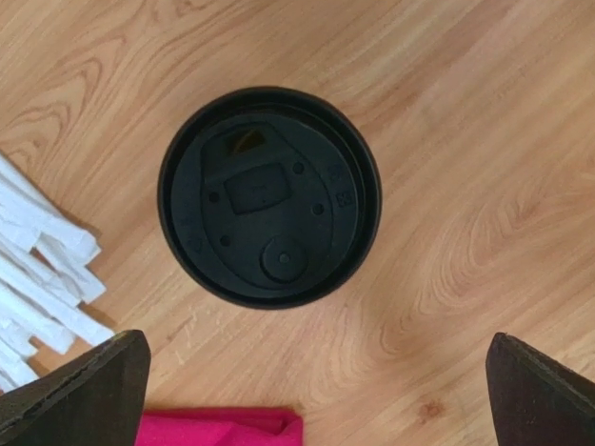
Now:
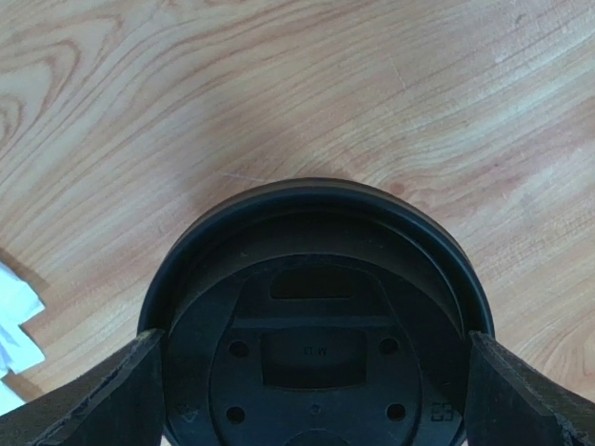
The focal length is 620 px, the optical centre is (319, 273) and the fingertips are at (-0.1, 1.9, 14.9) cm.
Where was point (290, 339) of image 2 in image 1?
[241, 183]
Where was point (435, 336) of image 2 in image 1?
[322, 151]
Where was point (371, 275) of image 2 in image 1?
[272, 123]
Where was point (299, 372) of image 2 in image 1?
[253, 204]
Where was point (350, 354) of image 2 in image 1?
[279, 181]
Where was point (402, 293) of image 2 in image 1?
[292, 129]
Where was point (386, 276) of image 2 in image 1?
[279, 123]
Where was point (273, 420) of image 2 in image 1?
[248, 237]
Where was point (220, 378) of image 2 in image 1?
[208, 219]
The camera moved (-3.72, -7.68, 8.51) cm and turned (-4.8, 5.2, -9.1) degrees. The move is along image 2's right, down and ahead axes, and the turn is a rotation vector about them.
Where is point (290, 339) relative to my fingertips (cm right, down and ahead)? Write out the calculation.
Match in image 1: (241, 183)
Lens distortion: small
Without the rotation = (241, 183) rotated by (4.8, -5.2, 9.1) degrees = (201, 111)
Shift in y = 111 - 339 = -228 px
Pixels from centre = 111 - 273 = -162 px
Depth = (focal length * move down - pixels from centre * move ahead) / shift = (620 * (-7.68) - (-162) * 8.51) / (-228) = (-4761.6 - (-1378.62)) / (-228) = -3382.98 / (-228) = 14.8 cm
Right of the camera = (x - centre x) * depth / focal length = (290 - 319) * 14.8 / 620 = -0.7 cm
Down from the camera = (y - centre y) * depth / focal length = (339 - 273) * 14.8 / 620 = 1.6 cm
Offset = (right, down, depth) - fingertips = (-0.7, 1.6, 14.8) - (-0.1, 1.9, 14.9) = (-0.6, -0.3, -0.1) cm
Would the fingertips close on that exact spot? yes
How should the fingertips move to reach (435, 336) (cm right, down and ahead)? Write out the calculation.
Match in image 1: (322, 151)
Lens distortion: small
Without the rotation = (322, 151) rotated by (4.8, -5.2, 9.1) degrees = (289, 93)
Shift in y = 93 - 336 = -243 px
Pixels from centre = 93 - 273 = -180 px
Depth = (focal length * move down - pixels from centre * move ahead) / shift = (620 * (-7.68) - (-180) * 8.51) / (-243) = (-4761.6 - (-1531.8)) / (-243) = -3229.8 / (-243) = 13.3 cm
Right of the camera = (x - centre x) * depth / focal length = (435 - 319) * 13.3 / 620 = 2.5 cm
Down from the camera = (y - centre y) * depth / focal length = (336 - 273) * 13.3 / 620 = 1.4 cm
Offset = (right, down, depth) - fingertips = (2.5, 1.4, 13.3) - (-0.1, 1.9, 14.9) = (2.6, -0.5, -1.6) cm
Would the fingertips close on that exact spot? maybe
